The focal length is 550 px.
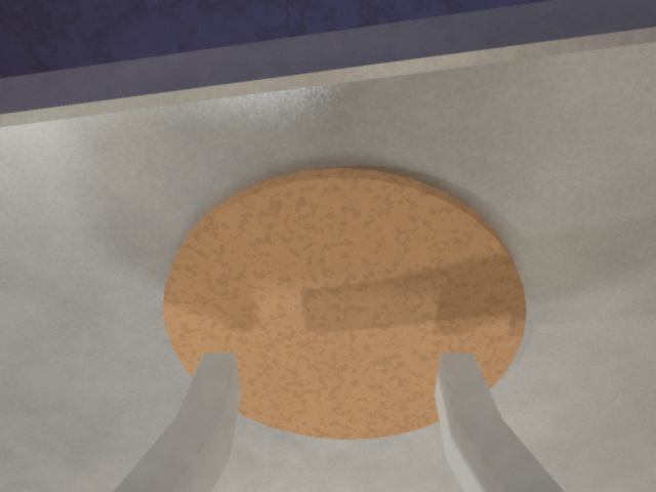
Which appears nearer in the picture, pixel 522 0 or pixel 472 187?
pixel 472 187

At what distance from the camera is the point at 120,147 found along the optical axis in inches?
4.54

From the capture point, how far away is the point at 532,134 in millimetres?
110

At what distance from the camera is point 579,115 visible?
0.107 m

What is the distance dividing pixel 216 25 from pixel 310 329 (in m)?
0.907

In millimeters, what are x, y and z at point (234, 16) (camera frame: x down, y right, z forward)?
(-383, -157, 927)

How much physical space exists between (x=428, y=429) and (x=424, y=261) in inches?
2.71

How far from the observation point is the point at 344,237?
122 mm

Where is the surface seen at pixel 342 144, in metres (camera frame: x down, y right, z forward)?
(-0.021, 0.003, 0.113)

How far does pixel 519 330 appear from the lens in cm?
13.7

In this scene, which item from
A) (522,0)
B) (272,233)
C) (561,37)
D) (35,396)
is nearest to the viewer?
(561,37)

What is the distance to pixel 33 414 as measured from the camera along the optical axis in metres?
0.172

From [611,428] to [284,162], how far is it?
128 millimetres

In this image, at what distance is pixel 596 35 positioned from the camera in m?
0.100

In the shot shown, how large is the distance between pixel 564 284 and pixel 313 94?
75mm

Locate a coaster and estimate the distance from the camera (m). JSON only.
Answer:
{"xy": [343, 299], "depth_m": 0.133}

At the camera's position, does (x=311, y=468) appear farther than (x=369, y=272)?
Yes

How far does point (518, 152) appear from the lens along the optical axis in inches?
4.43
